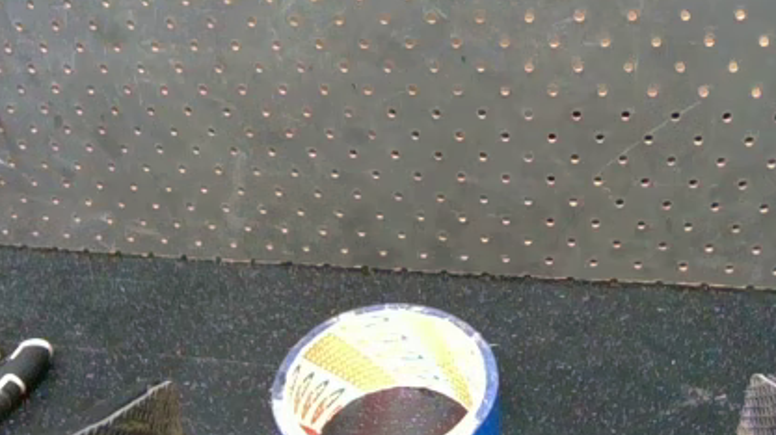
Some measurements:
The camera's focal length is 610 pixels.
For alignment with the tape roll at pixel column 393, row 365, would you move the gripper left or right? Left
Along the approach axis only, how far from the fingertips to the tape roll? 5.8in
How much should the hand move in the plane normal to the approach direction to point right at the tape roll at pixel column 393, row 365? Left 1.4in, down 5.4in
